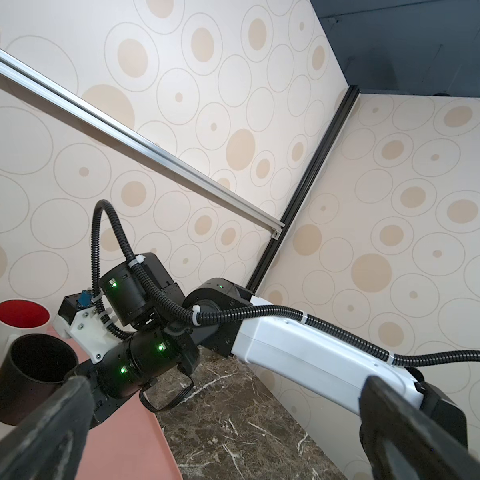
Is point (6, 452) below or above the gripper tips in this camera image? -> below
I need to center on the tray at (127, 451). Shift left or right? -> left
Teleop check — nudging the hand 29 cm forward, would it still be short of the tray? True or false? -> false
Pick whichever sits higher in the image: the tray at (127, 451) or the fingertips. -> the fingertips
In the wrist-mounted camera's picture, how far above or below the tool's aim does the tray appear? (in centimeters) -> down 37.7 cm
